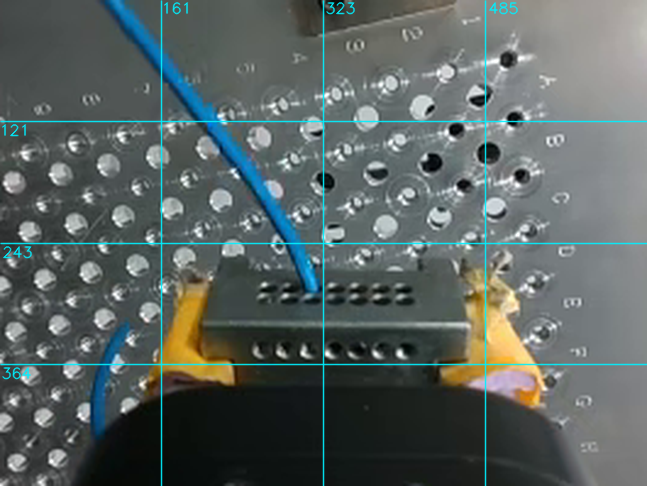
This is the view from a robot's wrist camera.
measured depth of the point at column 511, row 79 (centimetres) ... 25.3
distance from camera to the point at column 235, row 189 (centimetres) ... 27.8
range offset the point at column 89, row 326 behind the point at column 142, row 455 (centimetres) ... 22.3
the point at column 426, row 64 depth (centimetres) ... 25.6
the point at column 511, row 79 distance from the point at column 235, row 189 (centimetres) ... 10.7
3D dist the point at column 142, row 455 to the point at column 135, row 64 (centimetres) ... 21.6
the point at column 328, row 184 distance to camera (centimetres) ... 27.7
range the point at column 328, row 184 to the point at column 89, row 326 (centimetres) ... 11.7
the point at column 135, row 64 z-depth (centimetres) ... 27.1
